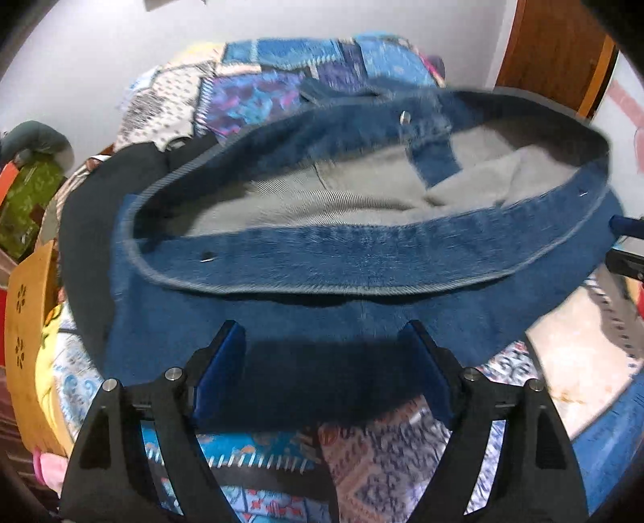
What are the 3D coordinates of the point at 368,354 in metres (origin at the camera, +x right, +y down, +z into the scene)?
(0.024, 0.049, 0.121)

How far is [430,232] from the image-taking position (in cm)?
12.8

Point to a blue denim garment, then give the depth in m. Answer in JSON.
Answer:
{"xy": [322, 265], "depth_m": 0.121}

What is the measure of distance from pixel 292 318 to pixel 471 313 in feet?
0.341

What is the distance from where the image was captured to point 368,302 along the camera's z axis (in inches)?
5.06

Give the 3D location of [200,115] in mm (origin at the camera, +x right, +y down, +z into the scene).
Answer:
(-179, -212, 284)

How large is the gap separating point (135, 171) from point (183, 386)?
0.263 meters

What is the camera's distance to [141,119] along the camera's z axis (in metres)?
0.260

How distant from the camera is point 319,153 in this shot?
6.14 inches

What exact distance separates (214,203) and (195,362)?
107mm

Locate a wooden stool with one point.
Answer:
(27,321)

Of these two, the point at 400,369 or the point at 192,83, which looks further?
the point at 192,83

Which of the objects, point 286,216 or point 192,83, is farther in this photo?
point 192,83

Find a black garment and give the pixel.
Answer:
(89, 225)

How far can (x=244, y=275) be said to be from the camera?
0.120 m

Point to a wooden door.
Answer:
[564,48]

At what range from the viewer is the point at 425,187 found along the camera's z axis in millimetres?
159

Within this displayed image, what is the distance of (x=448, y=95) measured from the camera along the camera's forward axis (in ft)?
0.503

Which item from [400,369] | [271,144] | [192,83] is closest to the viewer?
[400,369]

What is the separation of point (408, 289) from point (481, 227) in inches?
2.48

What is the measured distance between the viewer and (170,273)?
119 mm
